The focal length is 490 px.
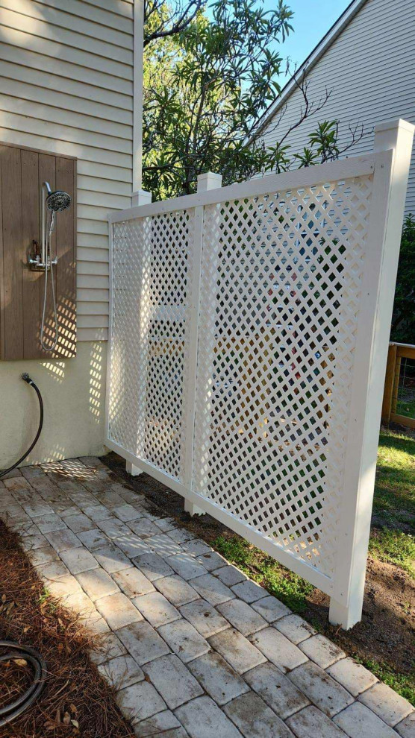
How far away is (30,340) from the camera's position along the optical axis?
12.0 ft

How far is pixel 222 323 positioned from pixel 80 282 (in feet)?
5.33

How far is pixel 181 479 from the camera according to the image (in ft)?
10.5

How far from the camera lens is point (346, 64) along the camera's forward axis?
32.9 feet

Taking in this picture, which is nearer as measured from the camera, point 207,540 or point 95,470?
point 207,540

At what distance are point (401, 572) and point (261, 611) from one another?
0.88m

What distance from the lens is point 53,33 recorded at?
11.6 ft

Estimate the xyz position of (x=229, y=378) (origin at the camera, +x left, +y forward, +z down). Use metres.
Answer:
(-0.13, 2.84, 0.05)

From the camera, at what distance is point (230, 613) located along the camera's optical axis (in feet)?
7.41

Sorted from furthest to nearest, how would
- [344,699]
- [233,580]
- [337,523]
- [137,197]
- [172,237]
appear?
[137,197] > [172,237] > [233,580] > [337,523] > [344,699]

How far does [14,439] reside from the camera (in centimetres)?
377

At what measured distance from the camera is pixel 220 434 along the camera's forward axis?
2863 mm

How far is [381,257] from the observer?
187cm

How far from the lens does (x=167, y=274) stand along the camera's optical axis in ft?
10.8

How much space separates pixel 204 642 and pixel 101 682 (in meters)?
0.45

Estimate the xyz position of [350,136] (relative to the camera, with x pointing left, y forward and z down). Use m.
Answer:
(-2.93, 10.12, -4.79)

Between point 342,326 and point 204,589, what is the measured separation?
1441 millimetres

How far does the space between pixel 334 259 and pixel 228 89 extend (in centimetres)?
296

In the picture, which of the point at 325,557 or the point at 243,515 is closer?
the point at 325,557

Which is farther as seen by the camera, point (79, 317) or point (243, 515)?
point (79, 317)

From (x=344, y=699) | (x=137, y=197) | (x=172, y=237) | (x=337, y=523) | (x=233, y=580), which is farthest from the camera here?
(x=137, y=197)

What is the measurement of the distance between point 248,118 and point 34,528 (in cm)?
571

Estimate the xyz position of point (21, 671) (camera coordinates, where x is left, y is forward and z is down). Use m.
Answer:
(0.70, 1.85, 1.14)
